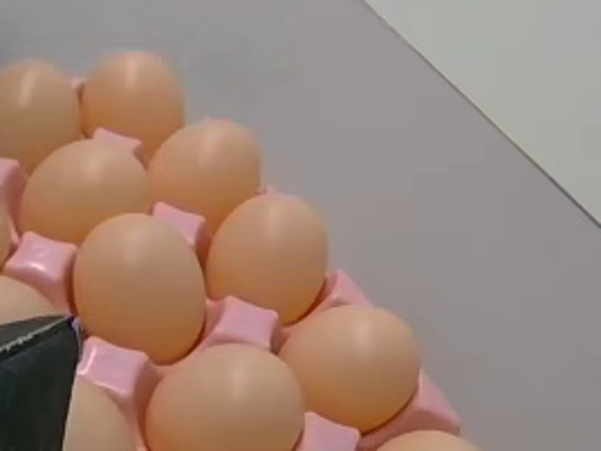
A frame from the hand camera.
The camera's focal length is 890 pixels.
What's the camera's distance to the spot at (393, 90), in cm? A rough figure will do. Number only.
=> 47
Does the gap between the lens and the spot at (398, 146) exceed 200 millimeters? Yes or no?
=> Yes.
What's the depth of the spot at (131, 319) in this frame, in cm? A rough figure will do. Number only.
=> 26
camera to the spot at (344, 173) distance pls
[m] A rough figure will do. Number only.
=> 0.40
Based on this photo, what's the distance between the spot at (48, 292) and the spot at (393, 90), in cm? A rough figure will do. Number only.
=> 26
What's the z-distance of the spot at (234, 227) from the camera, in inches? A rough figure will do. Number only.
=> 12
